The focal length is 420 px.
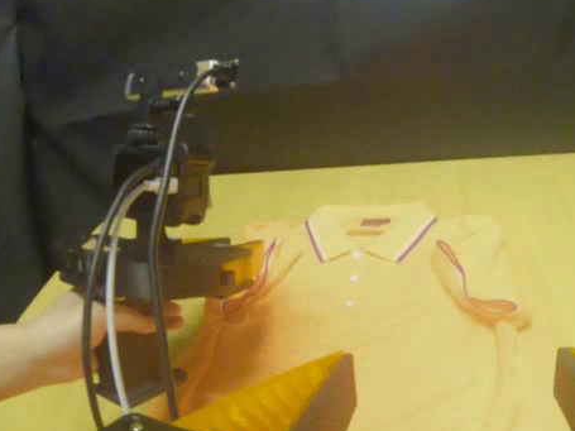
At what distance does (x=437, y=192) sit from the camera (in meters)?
0.58

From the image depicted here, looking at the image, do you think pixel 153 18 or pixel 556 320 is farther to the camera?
pixel 153 18

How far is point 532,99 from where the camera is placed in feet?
1.76

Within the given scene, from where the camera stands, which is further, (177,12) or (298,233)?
(177,12)

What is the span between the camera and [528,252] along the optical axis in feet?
1.36

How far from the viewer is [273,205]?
65.7 centimetres

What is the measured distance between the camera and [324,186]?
0.68 meters

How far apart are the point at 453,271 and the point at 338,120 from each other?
0.38 metres

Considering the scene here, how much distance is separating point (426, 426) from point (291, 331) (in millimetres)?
178

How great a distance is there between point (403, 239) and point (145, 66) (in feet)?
1.97

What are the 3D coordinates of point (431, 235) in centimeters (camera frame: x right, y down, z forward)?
(17.9, 3.0, 48.3)

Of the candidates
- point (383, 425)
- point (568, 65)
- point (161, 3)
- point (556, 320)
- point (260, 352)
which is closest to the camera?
point (383, 425)

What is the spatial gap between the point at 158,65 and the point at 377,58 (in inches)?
16.41

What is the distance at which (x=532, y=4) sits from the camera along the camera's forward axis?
1.420ft

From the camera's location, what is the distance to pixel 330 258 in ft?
1.63

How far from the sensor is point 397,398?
0.31 metres

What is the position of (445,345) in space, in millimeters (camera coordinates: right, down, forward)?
(138, 142, 342)

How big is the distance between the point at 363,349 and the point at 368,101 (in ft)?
1.46

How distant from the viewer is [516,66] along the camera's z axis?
0.51 m

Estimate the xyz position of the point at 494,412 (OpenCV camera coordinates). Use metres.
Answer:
(0.150, 0.192, 0.265)

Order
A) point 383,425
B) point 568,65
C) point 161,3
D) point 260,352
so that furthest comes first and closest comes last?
point 161,3
point 568,65
point 260,352
point 383,425

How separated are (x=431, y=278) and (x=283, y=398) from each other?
34.1 cm

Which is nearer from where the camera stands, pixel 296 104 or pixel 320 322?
pixel 320 322
